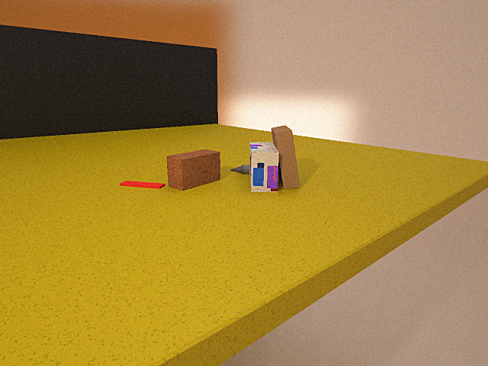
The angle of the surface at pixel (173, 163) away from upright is 0 deg.
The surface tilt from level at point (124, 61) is 90 deg.
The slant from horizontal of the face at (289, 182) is 90 deg.
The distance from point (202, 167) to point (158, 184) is 2.7 inches.
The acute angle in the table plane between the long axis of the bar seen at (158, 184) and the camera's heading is 77 deg.
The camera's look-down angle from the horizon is 16 deg.
